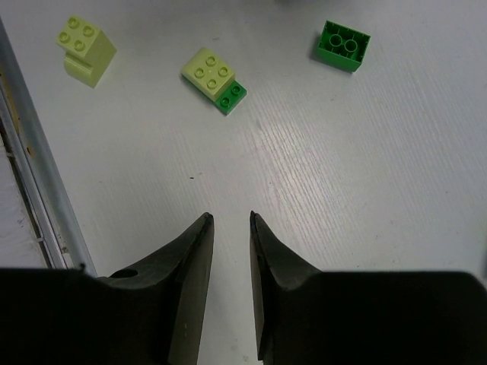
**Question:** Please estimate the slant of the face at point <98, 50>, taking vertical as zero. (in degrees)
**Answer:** roughly 0°

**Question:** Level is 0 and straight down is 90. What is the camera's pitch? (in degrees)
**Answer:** roughly 85°

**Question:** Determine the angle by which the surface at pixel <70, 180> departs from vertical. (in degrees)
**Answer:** roughly 90°

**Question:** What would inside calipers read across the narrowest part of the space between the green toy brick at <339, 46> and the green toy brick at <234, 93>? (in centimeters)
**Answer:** roughly 8.0 centimeters

